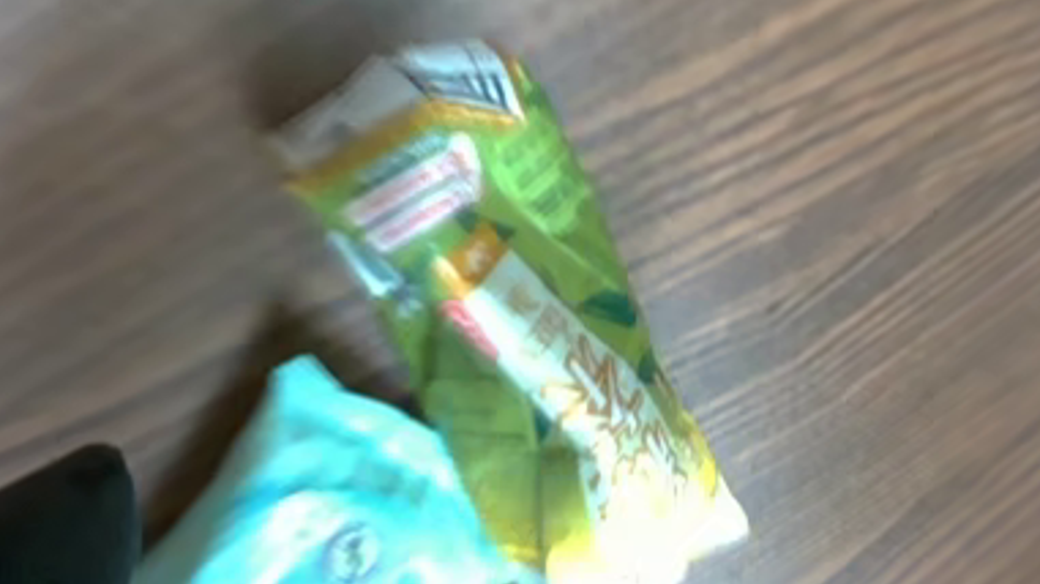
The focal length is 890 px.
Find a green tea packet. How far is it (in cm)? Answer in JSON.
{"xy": [440, 181], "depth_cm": 16.3}
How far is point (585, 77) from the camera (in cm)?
21.7
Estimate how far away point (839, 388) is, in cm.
26.1
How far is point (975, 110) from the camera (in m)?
0.255
